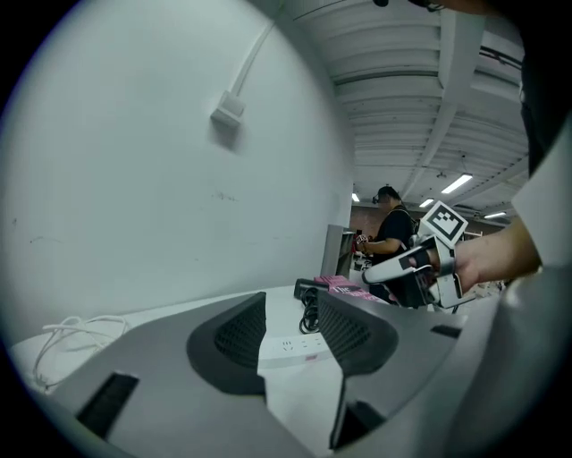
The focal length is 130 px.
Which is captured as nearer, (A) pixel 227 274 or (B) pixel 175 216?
(B) pixel 175 216

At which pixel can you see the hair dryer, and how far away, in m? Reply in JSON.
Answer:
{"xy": [308, 287], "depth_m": 0.433}

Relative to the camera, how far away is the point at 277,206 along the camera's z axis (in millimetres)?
590

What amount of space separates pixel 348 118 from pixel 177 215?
7.098 ft

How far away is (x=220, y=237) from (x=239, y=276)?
0.567 feet

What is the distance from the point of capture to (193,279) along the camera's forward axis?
1.069ft

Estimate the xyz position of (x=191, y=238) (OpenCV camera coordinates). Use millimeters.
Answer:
(-257, 26, 316)

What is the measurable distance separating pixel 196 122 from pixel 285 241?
59.2 centimetres

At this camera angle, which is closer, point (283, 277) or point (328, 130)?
point (283, 277)

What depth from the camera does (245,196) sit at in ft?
1.460

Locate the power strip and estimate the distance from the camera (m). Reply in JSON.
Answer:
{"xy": [290, 347], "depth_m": 0.216}

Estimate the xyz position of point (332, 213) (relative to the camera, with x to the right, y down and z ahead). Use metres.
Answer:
(0.432, -0.146, 1.238)

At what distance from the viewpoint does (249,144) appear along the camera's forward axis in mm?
416

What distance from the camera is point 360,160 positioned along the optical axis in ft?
8.591

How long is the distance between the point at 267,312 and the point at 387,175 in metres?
4.196

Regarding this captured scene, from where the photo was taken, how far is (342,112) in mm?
1237

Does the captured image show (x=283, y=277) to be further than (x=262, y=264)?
Yes

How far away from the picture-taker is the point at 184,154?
0.264 meters

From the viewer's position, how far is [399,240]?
37.28 inches
